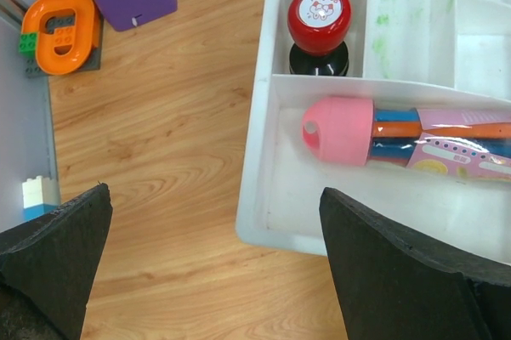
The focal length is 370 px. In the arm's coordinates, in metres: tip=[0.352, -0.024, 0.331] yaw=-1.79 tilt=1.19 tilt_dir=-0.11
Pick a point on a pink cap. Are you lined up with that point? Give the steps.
Pink cap: at (337, 120)
Where the gripper would land if lowered straight down: (240, 211)
Error right in the picture ~ 0.057 m
Error up in the picture ~ 0.054 m
Picture right, in the arm's axes = (cos(yaw), sin(yaw)) = (cos(-1.79), sin(-1.79)) = (-0.217, -0.976)
Picture up, in the arm's axes = (-sin(yaw), cos(yaw)) = (0.976, -0.217)
Move = error right * picture right + error up * picture up = 0.057 * (-0.217, -0.976) + 0.054 * (0.976, -0.217) = (0.040, -0.067) m
Goal = tip + move = (0.352, -0.024) + (0.040, -0.067) = (0.392, -0.091) m
Length of the move = sqrt(0.040**2 + (-0.067)**2) = 0.078 m
Lined up (within 0.02 m)? 0.078 >= 0.02, so no
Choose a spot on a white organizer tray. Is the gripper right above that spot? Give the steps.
White organizer tray: at (448, 37)
Where the gripper would land if lowered straight down: (240, 211)
Error right in the picture ~ 0.128 m
Error up in the picture ~ 0.109 m
Picture right, in the arm's axes = (cos(yaw), sin(yaw)) = (cos(-1.79), sin(-1.79)) = (-0.217, -0.976)
Picture up, in the arm's axes = (-sin(yaw), cos(yaw)) = (0.976, -0.217)
Move = error right * picture right + error up * picture up = 0.128 * (-0.217, -0.976) + 0.109 * (0.976, -0.217) = (0.079, -0.149) m
Goal = tip + move = (0.352, -0.024) + (0.079, -0.149) = (0.431, -0.173) m
Length of the move = sqrt(0.079**2 + (-0.149)**2) = 0.169 m
Lined up (within 0.02 m)? 0.169 >= 0.02, so no
